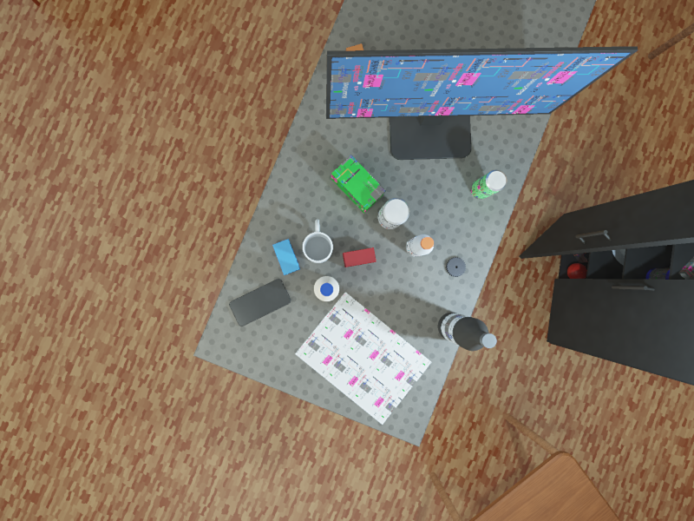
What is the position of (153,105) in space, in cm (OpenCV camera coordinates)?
(-76.4, -61.3, 194.8)

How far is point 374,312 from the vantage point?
4.309ft

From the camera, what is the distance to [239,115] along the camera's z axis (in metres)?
1.963

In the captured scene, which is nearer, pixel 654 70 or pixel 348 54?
pixel 348 54

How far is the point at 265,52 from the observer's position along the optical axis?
6.485ft

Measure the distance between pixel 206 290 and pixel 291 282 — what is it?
2.457 feet

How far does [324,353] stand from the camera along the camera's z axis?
1303 mm

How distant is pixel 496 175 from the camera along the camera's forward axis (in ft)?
3.953

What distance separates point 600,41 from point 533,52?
1.465 metres

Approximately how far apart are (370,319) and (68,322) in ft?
4.229

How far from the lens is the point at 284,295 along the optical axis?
129.5 centimetres

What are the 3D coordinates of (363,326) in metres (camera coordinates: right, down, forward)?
(0.043, 0.177, 1.310)

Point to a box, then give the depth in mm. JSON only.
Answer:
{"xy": [357, 184], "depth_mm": 1247}

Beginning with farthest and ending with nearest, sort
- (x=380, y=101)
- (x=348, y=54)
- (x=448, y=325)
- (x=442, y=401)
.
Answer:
1. (x=442, y=401)
2. (x=448, y=325)
3. (x=380, y=101)
4. (x=348, y=54)

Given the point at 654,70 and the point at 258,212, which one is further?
the point at 654,70

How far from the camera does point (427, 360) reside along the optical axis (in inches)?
51.79

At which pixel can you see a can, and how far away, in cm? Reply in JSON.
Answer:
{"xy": [393, 214], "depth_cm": 120.2}

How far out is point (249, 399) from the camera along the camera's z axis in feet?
6.322

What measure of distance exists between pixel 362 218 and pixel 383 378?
42.9cm
